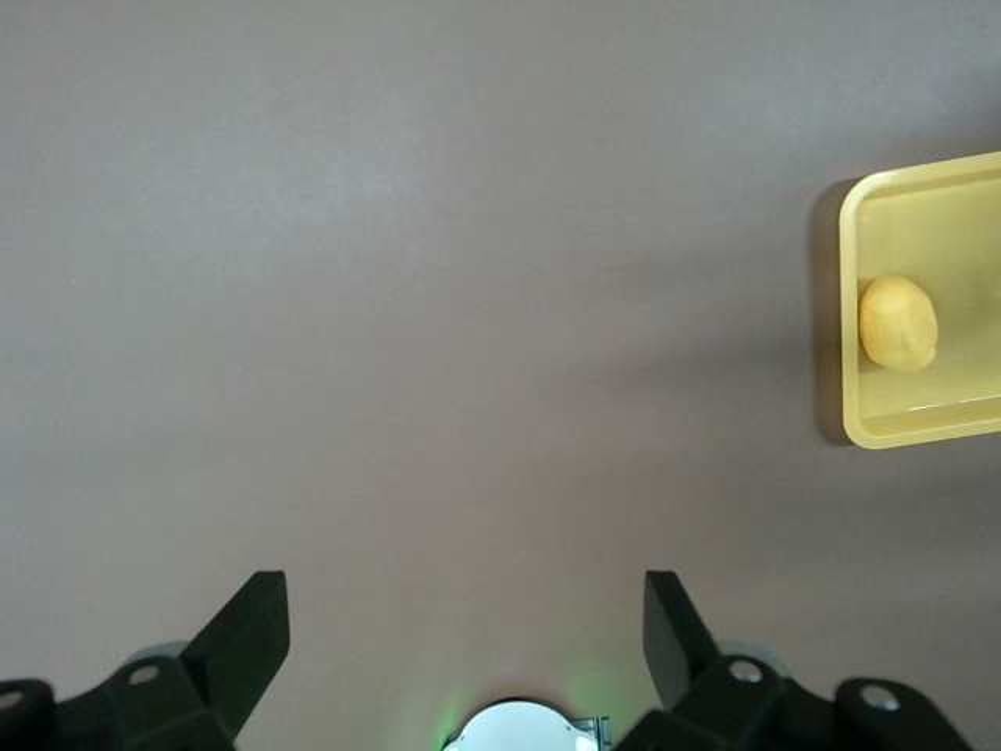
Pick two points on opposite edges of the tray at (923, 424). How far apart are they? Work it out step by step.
Actual size ≈ 26.3 cm
Edges: (918, 166), (918, 443)
Size in pixels = 443 - 166 = 277 px
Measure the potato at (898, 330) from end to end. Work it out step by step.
Actual size ≈ 8.9 cm
Edges: (898, 276), (898, 371)
Size in pixels = 371 - 276 = 95 px
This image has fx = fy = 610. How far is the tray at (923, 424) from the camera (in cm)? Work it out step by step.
Distance = focal length × actual size / size in pixels = 610 × 26.3 / 277 = 57.9 cm
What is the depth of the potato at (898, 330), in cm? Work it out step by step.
Distance = focal length × actual size / size in pixels = 610 × 8.9 / 95 = 57.1 cm
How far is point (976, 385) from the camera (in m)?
0.599
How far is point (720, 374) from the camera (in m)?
0.599
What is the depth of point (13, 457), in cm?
63.5
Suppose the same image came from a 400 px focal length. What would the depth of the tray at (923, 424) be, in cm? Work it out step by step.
Distance = focal length × actual size / size in pixels = 400 × 26.3 / 277 = 38.0 cm
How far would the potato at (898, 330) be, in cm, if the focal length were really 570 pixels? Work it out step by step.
Distance = focal length × actual size / size in pixels = 570 × 8.9 / 95 = 53.4 cm
